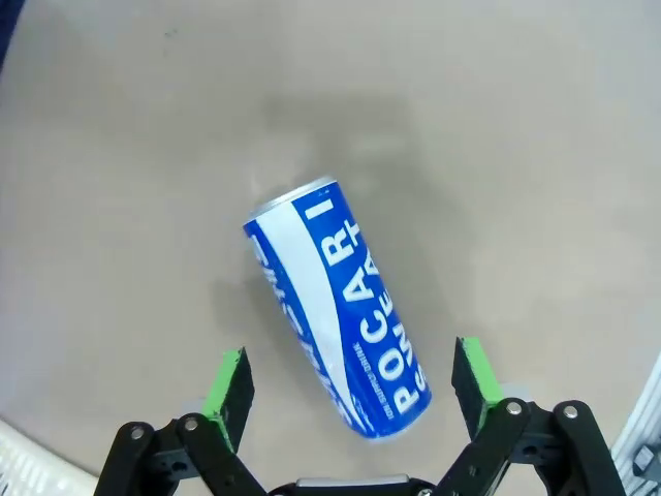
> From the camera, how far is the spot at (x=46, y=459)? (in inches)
9.8 inches
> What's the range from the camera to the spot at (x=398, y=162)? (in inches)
8.0 inches
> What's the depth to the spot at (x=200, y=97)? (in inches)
7.9 inches
